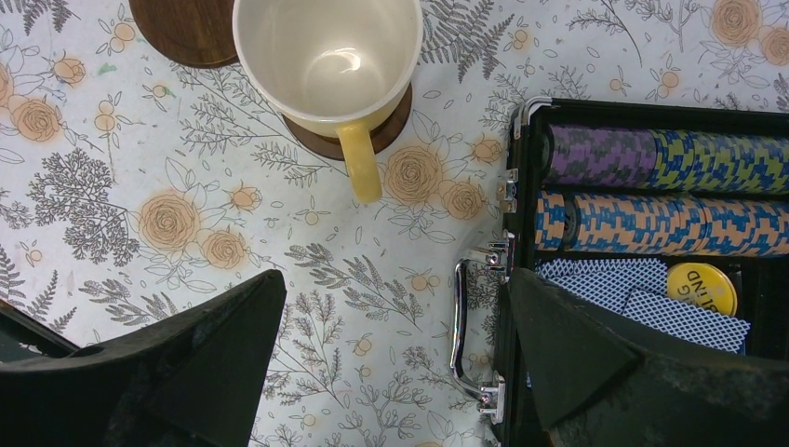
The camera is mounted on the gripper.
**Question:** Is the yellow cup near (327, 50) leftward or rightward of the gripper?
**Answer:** left

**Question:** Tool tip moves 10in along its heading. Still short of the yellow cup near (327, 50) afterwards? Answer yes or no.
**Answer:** No

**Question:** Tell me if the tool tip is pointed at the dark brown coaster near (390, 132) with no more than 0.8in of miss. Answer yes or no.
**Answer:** No

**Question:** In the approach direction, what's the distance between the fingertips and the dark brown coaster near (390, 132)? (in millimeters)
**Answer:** 147

